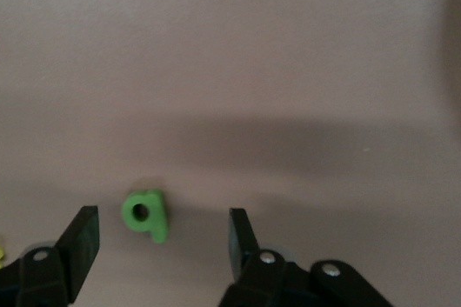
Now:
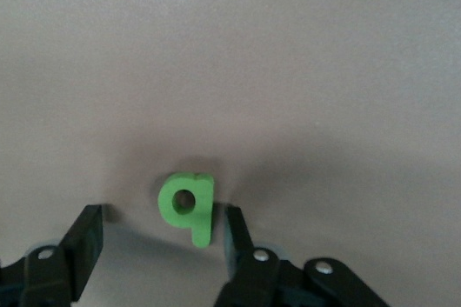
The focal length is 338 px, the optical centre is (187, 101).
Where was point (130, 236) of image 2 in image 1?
[109, 243]
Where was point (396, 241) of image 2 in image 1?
[301, 211]
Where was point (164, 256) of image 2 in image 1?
[137, 253]
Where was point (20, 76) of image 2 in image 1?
[4, 142]
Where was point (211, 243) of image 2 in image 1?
[168, 239]
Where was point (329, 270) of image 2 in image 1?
on the gripper
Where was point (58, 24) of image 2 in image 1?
[24, 101]
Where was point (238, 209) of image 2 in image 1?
on the gripper
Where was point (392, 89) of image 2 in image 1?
[274, 104]
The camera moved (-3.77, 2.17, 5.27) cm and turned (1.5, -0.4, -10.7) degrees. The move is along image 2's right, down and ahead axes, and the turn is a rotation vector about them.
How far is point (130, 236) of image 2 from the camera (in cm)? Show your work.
Same point in image 1: (109, 243)
Lens distortion: small
Without the rotation = (109, 243) rotated by (-1.5, 0.4, 10.7) degrees = (85, 236)
Disparity in x = 85 − 130 = -45 px
Pixels from centre = 85 − 187 = -102 px
Depth = (focal length × move right − pixels from centre × move ahead) / disparity = (338 × (-3.77) − (-102) × 5.27) / (-45) = (-1274.26 − (-537.54)) / (-45) = -736.72 / (-45) = 16.4 cm
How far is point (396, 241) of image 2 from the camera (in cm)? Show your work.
Same point in image 1: (301, 211)
Lens distortion: small
Without the rotation = (301, 211) rotated by (-1.5, 0.4, 10.7) degrees = (281, 241)
Disparity in x = 281 − 396 = -115 px
Pixels from centre = 281 − 187 = 94 px
Depth = (focal length × move right − pixels from centre × move ahead) / disparity = (338 × (-3.77) − 94 × 5.27) / (-115) = (-1274.26 − 495.38) / (-115) = -1769.64 / (-115) = 15.4 cm
